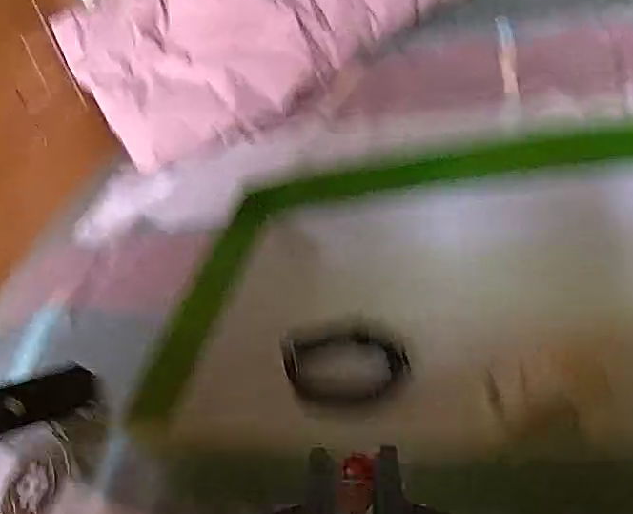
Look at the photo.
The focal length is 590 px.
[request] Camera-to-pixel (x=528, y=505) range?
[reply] Roughly 214 millimetres.
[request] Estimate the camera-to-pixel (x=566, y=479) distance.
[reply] Roughly 192 millimetres.
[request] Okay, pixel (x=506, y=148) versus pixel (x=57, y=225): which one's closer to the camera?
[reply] Pixel (x=506, y=148).
